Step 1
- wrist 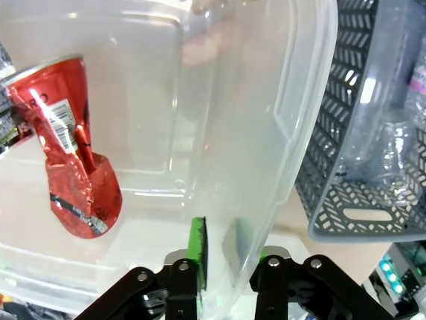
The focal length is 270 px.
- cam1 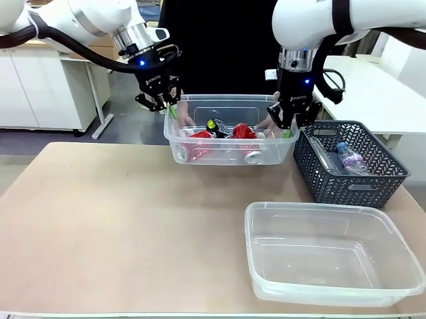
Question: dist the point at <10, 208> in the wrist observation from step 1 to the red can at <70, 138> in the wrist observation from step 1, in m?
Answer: roughly 0.182 m

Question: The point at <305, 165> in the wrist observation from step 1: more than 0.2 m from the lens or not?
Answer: yes

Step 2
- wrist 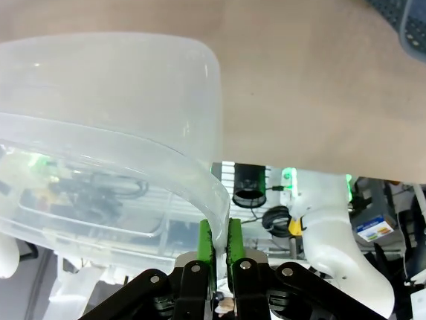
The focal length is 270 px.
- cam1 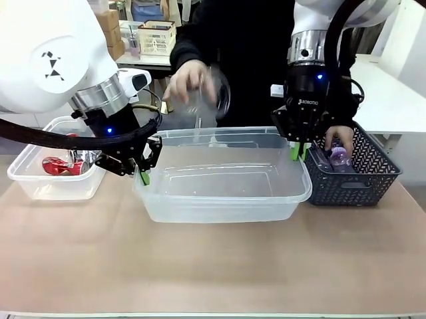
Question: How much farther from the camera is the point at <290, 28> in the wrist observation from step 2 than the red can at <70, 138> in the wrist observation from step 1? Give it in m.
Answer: 0.141 m

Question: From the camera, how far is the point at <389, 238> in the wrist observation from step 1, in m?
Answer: roughly 0.261 m

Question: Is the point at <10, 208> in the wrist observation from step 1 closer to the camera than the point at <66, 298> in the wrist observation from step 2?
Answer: yes

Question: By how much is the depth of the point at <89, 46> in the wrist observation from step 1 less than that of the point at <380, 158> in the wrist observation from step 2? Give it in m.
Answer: 0.221 m

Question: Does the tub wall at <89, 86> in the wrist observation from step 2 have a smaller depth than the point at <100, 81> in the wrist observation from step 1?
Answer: no

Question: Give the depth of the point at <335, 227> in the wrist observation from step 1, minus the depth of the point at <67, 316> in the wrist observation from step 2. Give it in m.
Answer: -0.540 m

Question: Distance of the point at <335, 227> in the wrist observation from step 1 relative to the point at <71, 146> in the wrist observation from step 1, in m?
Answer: roughly 0.259 m

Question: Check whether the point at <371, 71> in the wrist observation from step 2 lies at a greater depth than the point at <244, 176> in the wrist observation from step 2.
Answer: no

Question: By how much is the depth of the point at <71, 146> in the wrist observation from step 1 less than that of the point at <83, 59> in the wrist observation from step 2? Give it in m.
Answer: 0.153 m

